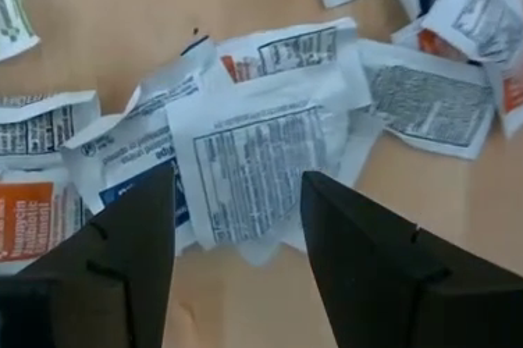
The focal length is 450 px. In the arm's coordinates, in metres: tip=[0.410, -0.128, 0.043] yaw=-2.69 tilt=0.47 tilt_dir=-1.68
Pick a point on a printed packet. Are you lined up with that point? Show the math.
Printed packet: pixel (258, 156)
Going straight down, the gripper lands at: (227, 182)
Gap right in the image ≈ 0.008 m
Gap up in the image ≈ 0.007 m
Image right, in the arm's axes = (cos(yaw), sin(yaw)) = (cos(-2.69), sin(-2.69)) = (-0.900, -0.436)
Image up, in the arm's axes = (-sin(yaw), cos(yaw)) = (0.436, -0.900)
Move = gap right × image right + gap up × image up = 0.008 × (-0.900, -0.436) + 0.007 × (0.436, -0.900) = (-0.004, -0.010) m
New position = tip + move = (0.410, -0.128) + (-0.004, -0.010) = (0.406, -0.138) m
Length of the move = √((-0.004)² + (-0.010)²) = 0.011 m
Lined up (within 0.02 m)? 0.011 < 0.02, so yes
